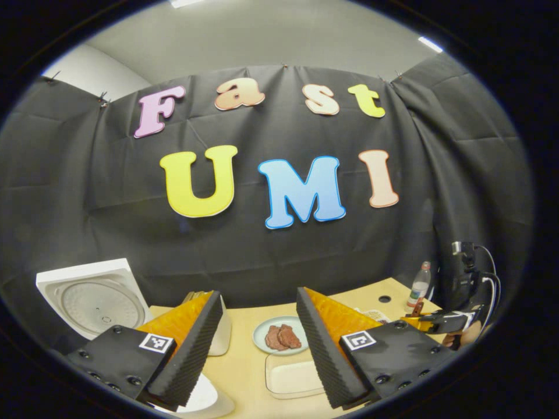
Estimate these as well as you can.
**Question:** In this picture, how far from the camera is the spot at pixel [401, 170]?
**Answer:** Somewhere near 87.0 centimeters.

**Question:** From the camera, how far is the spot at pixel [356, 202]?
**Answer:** Close to 83.7 centimeters.

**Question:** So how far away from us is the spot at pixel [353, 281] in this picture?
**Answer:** 84.4 centimeters from the camera.

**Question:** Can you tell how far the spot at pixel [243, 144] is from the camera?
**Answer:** Looks like 78.8 centimeters.

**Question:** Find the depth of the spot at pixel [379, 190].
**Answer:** Roughly 85.0 centimeters.

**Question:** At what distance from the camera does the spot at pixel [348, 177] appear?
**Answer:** Somewhere near 83.5 centimeters.

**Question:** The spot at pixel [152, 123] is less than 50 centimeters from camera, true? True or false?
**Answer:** false

